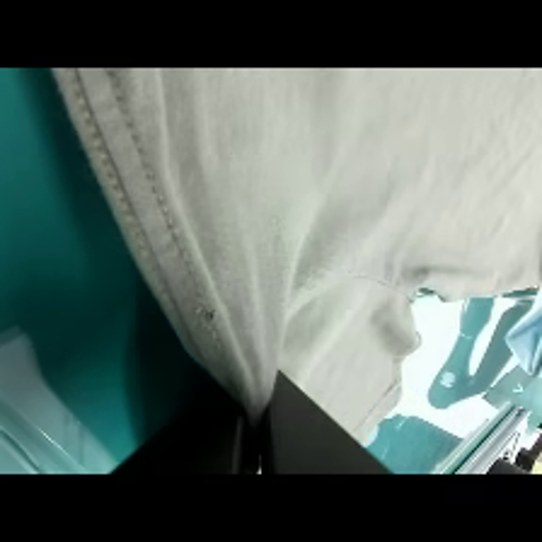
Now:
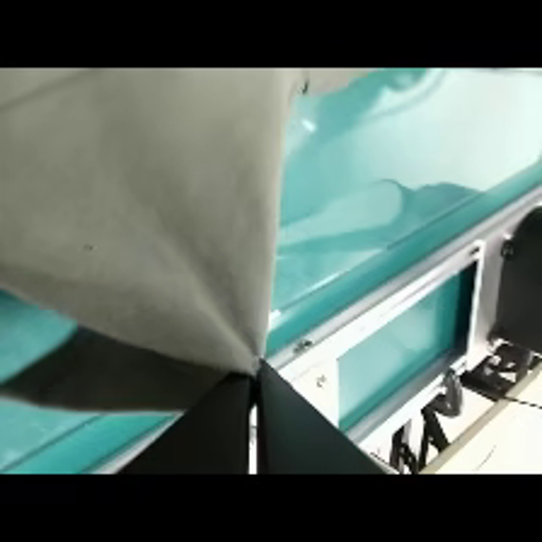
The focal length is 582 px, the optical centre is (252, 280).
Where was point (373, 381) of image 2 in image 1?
out of view
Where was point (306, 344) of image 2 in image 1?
out of view
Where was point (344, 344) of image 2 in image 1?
out of view
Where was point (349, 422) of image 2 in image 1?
out of view
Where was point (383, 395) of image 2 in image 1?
out of view
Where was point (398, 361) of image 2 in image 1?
out of view
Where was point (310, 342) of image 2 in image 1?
out of view
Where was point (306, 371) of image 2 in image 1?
out of view
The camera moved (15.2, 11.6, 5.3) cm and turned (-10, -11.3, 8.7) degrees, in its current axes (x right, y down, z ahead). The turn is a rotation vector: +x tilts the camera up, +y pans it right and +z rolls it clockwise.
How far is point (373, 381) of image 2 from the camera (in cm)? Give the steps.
Match in image 1: out of view, so can't triangulate
Depth by eye ≈ 50.0 cm
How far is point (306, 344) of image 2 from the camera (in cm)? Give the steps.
Match in image 1: out of view, so can't triangulate
Depth by eye ≈ 40.9 cm
